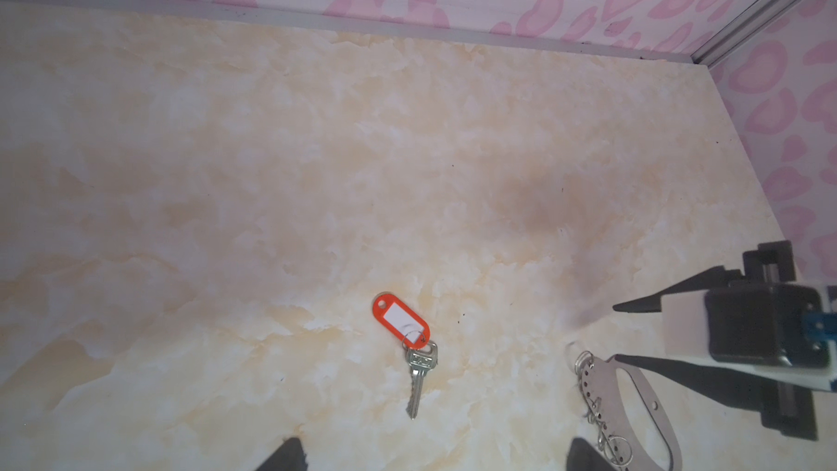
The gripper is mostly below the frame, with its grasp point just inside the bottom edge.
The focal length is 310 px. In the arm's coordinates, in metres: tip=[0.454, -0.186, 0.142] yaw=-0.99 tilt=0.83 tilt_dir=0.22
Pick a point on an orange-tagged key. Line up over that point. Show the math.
Orange-tagged key: at (411, 341)
Going straight down, the gripper lands at: (358, 416)
Error right in the picture ≈ 0.034 m
Error up in the picture ≈ 0.047 m
Picture right, in the arm's axes = (cos(yaw), sin(yaw)) = (cos(-0.99), sin(-0.99)) = (0.549, -0.836)
Picture up, in the arm's axes = (-sin(yaw), cos(yaw)) = (0.836, 0.549)
Move = error right × picture right + error up × picture up = 0.034 × (0.549, -0.836) + 0.047 × (0.836, 0.549) = (0.058, -0.003) m
Goal = tip + move = (0.454, -0.186) + (0.058, -0.003) = (0.512, -0.189) m
Length of the move = √(0.058² + (-0.003)²) = 0.058 m
Already lined up (within 0.02 m)? 0.058 ≥ 0.02, so no
